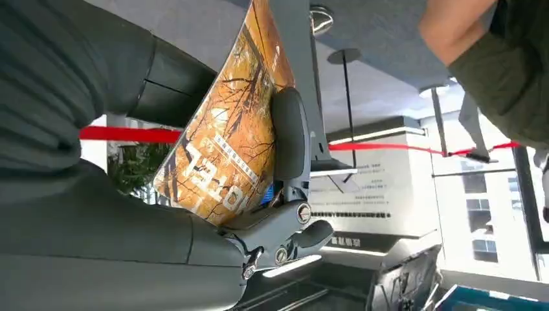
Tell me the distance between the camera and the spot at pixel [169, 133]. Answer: 1.11 m
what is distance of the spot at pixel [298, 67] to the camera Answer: 1.33 m
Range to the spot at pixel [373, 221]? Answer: 4.88 m
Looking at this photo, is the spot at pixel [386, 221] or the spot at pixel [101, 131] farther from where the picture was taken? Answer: the spot at pixel [386, 221]
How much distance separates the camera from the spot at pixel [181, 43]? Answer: 1.98 m
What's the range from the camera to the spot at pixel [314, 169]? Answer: 1.20 m
